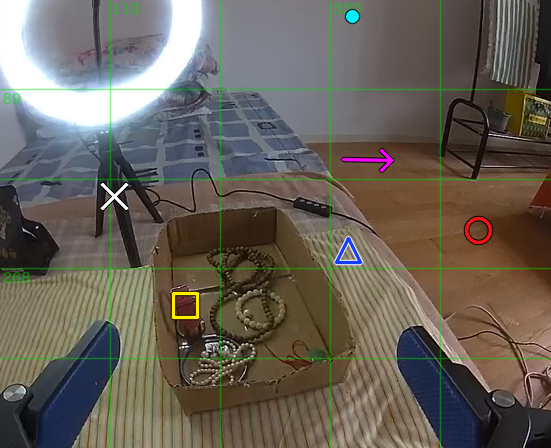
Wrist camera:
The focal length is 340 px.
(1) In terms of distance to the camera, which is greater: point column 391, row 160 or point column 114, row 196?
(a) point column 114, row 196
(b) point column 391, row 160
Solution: b
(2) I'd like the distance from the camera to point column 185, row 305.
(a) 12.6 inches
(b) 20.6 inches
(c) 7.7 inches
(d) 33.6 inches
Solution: a
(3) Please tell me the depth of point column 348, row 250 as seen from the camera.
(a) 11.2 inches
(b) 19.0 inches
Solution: b
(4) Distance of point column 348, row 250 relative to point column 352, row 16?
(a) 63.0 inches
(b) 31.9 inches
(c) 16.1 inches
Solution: a
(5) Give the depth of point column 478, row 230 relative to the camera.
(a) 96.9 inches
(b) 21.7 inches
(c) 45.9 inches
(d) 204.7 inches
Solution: c
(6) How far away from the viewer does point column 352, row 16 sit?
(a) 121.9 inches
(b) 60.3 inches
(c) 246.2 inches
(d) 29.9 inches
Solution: b
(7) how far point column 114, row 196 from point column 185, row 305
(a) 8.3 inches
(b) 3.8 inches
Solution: a
